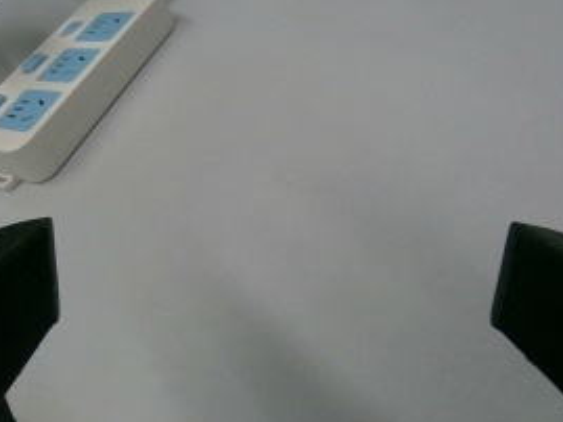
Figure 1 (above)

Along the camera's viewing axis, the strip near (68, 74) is 264 mm out.
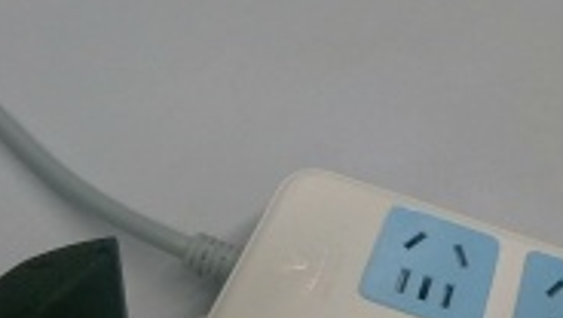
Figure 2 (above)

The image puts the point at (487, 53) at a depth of 289 mm.
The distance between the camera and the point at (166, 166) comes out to 242 mm.
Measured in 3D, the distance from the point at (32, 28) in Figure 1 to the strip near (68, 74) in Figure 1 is 188 mm.
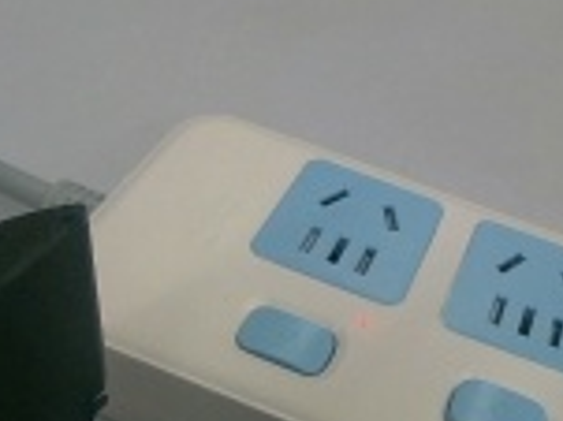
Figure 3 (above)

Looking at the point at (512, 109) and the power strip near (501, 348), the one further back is the point at (512, 109).
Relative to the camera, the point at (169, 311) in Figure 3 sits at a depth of 162 mm.
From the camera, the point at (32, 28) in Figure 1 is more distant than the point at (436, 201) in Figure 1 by 206 mm.
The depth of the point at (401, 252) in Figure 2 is 185 mm.
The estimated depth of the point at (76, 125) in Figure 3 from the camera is 242 mm.
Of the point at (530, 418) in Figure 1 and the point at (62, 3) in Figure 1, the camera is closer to the point at (530, 418) in Figure 1.
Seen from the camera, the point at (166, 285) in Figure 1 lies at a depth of 193 mm.
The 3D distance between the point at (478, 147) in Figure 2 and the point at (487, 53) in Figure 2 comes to 58 mm.
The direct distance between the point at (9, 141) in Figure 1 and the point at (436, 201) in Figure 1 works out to 218 mm.
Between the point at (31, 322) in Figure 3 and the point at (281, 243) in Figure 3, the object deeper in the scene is the point at (281, 243) in Figure 3.
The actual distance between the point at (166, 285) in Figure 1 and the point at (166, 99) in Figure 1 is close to 133 mm.
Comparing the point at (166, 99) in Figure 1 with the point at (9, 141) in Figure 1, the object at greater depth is the point at (166, 99) in Figure 1.
